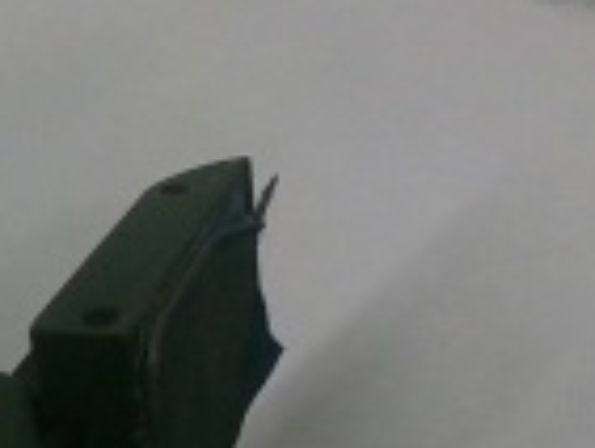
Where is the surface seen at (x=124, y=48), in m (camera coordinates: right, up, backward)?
(-0.029, 0.031, -0.166)

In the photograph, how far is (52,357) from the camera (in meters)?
0.070

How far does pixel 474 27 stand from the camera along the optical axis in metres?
0.178

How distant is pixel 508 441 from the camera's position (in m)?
0.136

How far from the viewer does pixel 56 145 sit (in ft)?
0.505

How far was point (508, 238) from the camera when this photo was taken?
0.506 feet

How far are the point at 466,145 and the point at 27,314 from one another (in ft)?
0.255

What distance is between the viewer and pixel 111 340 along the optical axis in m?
0.069

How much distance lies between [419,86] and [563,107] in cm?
2.8

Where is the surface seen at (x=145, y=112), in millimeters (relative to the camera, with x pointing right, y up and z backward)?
(-25, 19, -159)

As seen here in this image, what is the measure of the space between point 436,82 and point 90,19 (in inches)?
2.47

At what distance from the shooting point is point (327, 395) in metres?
0.137

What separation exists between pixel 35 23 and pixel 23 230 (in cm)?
4.1

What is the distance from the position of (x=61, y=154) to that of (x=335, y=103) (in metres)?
0.047

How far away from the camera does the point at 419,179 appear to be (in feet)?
0.520

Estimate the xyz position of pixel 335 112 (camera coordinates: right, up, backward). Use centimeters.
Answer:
(0.7, 2.0, -16.4)

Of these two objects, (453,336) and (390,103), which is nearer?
(453,336)

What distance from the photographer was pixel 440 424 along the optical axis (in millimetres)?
136

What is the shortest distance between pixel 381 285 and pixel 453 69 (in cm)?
4.9
